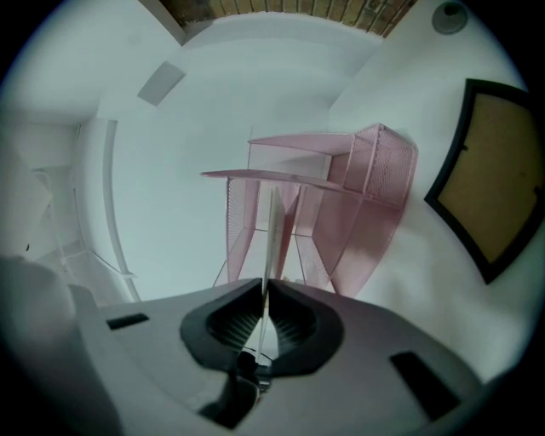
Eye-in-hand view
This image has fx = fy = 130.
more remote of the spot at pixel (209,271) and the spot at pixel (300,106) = the spot at pixel (209,271)
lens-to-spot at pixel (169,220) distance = 55 cm
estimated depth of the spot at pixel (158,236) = 58 cm
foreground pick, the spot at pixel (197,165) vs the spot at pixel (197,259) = the spot at pixel (197,165)
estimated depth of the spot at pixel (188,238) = 56 cm
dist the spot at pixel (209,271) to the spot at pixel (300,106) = 84 cm
